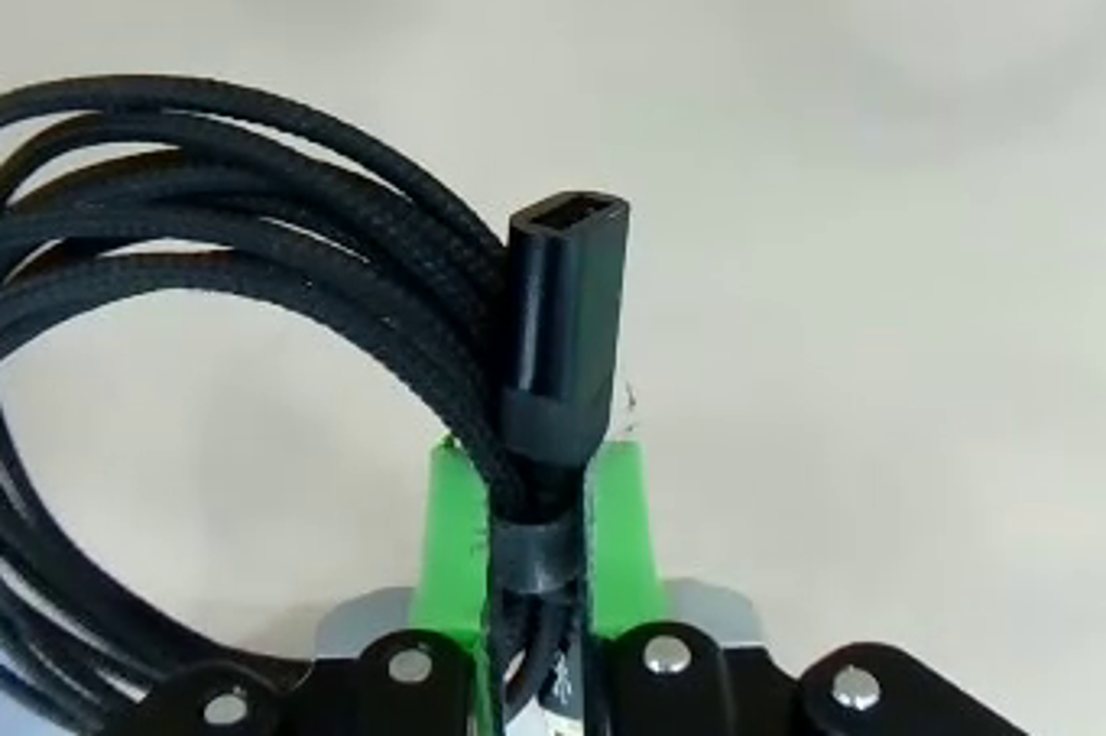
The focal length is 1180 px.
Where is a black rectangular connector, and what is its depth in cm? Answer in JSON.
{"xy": [569, 238], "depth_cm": 12.9}
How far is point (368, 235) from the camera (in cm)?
14.2
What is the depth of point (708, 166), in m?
0.364
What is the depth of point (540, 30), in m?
0.355
